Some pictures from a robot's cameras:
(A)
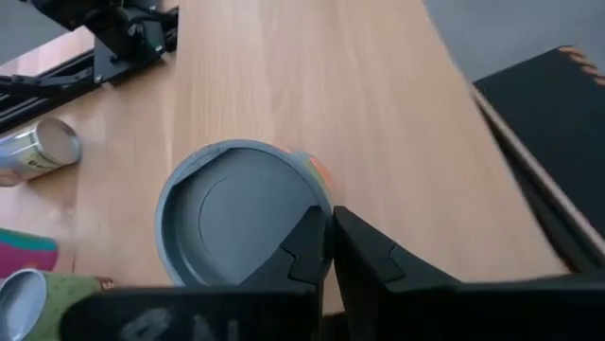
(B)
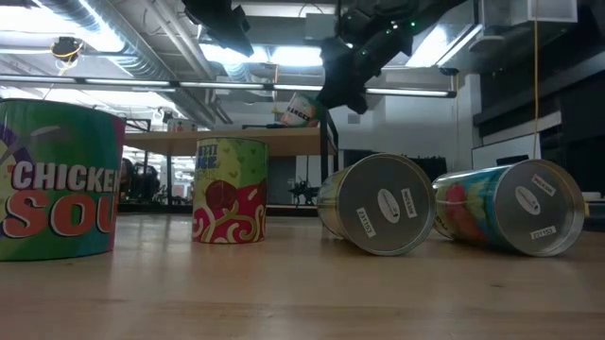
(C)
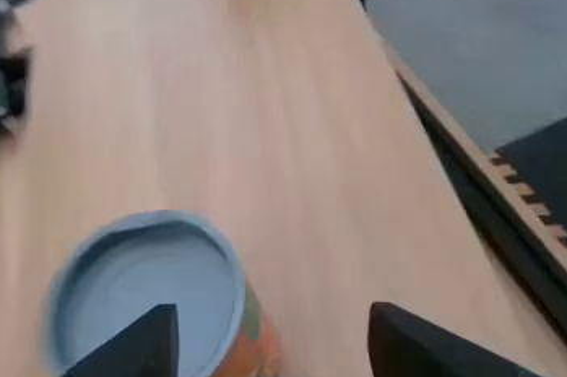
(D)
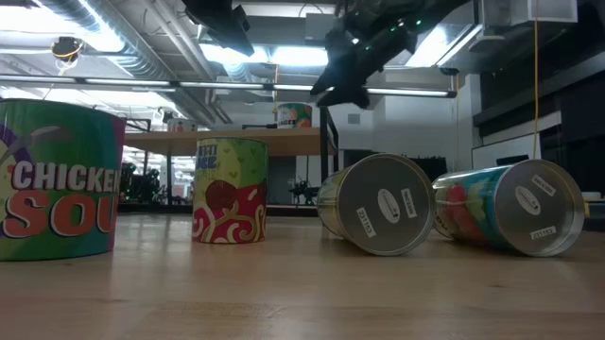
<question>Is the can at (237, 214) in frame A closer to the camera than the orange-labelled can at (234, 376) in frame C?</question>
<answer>Yes.</answer>
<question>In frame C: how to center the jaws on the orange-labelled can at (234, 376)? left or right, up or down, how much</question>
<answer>0.009 m to the left, then 0.031 m down.</answer>
